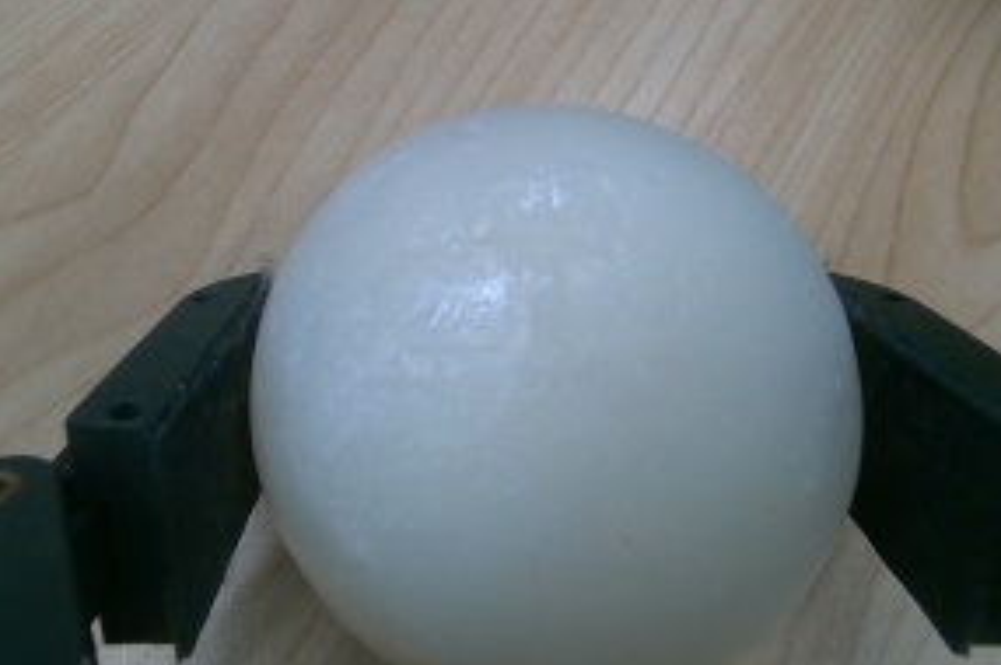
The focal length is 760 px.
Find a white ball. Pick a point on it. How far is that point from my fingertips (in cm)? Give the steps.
Where the fingertips would meet: at (520, 327), depth ≈ 11.4 cm
White ball: at (561, 400), depth ≈ 6.6 cm
Forward = object depth − fingertip depth = 6.6 − 11.4 = -4.8 cm
Right of the fingertips ≈ 0.0 cm
Down from the fingertips ≈ 0.3 cm
Total distance = √(forward² + right² + down²) = √((-4.8)² + 0.0² + 0.3²) = 4.8 cm
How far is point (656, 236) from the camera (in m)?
0.072
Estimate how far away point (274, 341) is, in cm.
7.7
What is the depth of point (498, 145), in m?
0.078
